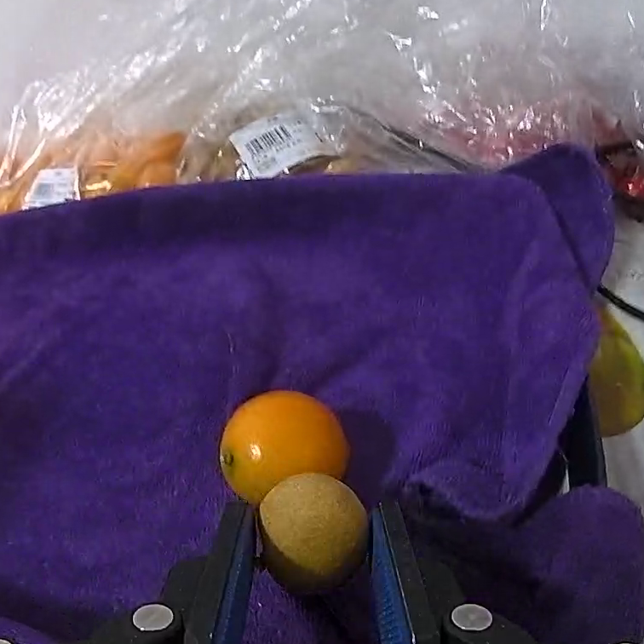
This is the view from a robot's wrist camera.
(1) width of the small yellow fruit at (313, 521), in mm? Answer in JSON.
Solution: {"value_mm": 23}
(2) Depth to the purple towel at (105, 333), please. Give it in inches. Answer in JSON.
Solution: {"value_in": 8.7}
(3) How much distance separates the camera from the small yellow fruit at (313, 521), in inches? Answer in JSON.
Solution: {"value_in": 4.3}
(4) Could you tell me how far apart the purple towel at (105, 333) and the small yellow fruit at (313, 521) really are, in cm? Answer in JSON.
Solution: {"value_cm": 15.4}
